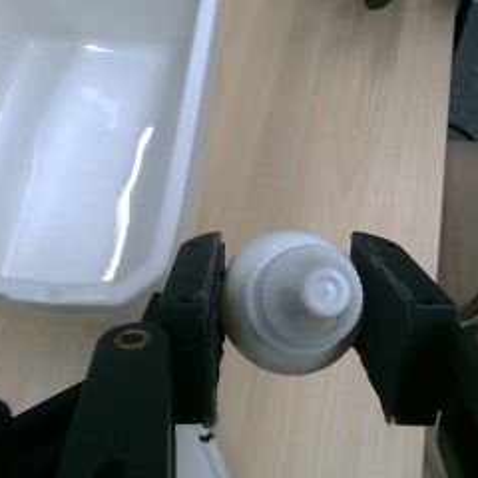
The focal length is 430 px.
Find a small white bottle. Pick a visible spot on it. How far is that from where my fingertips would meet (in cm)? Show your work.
Where the fingertips would meet: pixel (288, 264), depth ≈ 11.2 cm
Small white bottle: pixel (291, 289), depth ≈ 8.0 cm
Forward = object depth - fingertip depth = 8.0 - 11.2 = -3.2 cm
Right of the fingertips ≈ -0.2 cm
Down from the fingertips ≈ 0.3 cm
Distance = sqrt(forward^2 + right^2 + down^2) = sqrt((-3.2)^2 + (-0.2)^2 + 0.3^2) = 3.2 cm
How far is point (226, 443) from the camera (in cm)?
24.7
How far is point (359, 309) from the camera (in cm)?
8.8
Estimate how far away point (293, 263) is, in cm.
8.3
